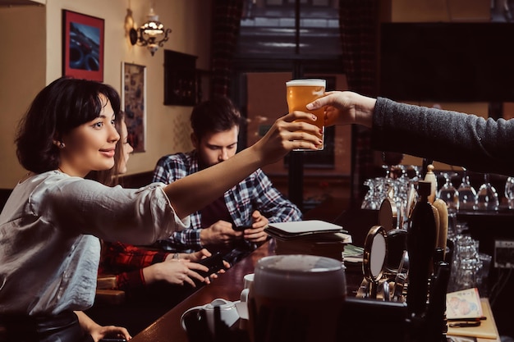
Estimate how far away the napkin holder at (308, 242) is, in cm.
192.6
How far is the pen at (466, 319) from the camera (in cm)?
218.0
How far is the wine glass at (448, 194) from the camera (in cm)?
411.9
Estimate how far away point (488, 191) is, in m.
4.363
